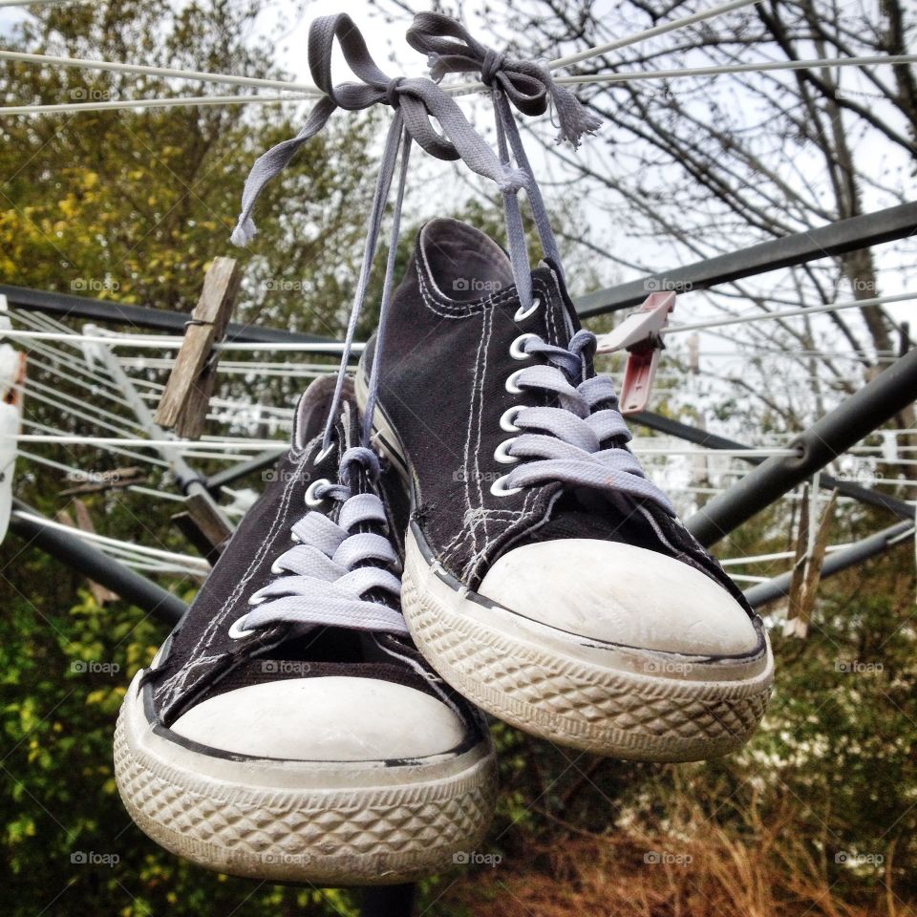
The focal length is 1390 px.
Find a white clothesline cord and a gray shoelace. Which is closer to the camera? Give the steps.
White clothesline cord: pixel (455, 91), depth ≈ 49.8 cm
Gray shoelace: pixel (328, 544), depth ≈ 41.8 cm
Depths: 41.8 < 49.8
Closer: gray shoelace
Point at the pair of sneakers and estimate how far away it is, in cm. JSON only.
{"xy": [435, 602], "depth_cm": 37.6}
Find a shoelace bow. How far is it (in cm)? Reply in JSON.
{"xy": [527, 101], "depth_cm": 41.2}
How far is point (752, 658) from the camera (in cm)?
35.6
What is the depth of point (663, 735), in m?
0.342
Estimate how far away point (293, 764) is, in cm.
34.4
